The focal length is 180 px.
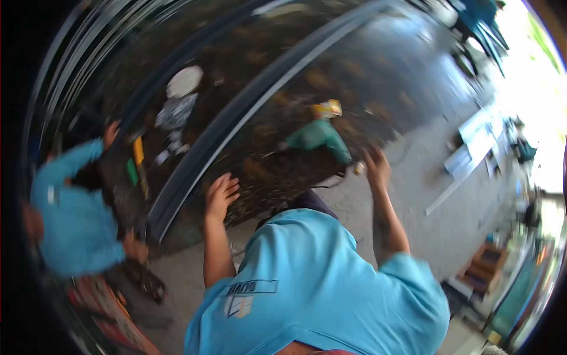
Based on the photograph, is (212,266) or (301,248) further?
(212,266)

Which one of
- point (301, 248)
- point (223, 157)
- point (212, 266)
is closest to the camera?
point (301, 248)

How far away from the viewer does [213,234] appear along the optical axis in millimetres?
394

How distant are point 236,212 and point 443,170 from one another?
170.0 cm

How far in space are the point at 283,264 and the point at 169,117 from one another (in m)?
0.610

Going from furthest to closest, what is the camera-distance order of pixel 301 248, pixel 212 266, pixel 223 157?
pixel 223 157 → pixel 212 266 → pixel 301 248

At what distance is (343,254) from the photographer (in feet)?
0.916

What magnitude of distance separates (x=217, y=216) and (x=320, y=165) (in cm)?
34.2

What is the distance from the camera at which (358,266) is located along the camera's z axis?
0.252 metres

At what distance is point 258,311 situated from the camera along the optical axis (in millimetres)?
178

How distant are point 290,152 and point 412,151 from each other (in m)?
1.217

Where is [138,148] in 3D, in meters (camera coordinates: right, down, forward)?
(-0.627, -0.102, 0.494)

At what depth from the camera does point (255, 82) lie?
527mm

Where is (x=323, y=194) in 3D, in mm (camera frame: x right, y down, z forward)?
(177, 147, 1359)

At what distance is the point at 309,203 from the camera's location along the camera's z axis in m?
0.638

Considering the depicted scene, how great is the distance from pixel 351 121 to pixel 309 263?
19.22 inches

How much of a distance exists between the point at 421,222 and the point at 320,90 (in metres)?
1.553

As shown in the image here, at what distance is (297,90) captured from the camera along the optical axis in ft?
1.967

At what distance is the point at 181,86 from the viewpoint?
535 millimetres

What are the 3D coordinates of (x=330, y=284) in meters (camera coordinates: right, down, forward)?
(0.041, 0.150, 0.214)

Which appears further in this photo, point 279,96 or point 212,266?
point 279,96

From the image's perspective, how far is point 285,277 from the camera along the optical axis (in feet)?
0.775
